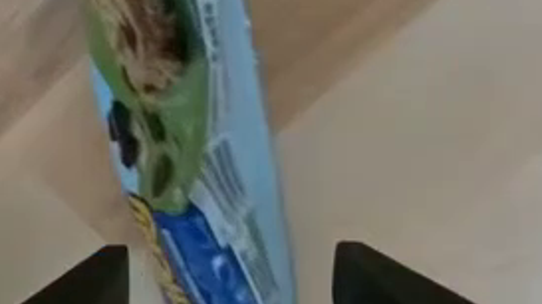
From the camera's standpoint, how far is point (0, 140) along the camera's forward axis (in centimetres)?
15.8

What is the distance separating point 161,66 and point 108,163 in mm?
47

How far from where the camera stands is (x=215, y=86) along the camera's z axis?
0.13m

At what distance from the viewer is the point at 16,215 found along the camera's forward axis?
0.542 feet

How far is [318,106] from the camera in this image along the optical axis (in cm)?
16.0

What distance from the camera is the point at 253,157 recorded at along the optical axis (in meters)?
0.14

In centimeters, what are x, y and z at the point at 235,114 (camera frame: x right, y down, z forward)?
(-0.8, -0.8, 13.4)

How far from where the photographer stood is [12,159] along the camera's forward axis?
0.525 ft

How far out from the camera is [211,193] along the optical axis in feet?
0.44

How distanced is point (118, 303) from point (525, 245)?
0.399ft

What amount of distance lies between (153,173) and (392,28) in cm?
6.6

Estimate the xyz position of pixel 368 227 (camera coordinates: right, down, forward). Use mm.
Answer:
(24, 20, 172)

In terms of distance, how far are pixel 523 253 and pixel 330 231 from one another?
0.05 m

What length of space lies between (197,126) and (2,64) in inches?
2.30

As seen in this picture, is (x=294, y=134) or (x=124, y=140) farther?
(x=294, y=134)

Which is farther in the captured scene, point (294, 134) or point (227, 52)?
point (294, 134)

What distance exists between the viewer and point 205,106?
128mm

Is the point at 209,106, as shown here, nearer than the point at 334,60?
Yes

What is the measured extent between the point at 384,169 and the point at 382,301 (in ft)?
0.27

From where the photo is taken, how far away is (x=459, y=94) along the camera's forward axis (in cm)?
16.1

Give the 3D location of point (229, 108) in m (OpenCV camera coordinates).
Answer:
(-0.009, -0.009, 0.132)
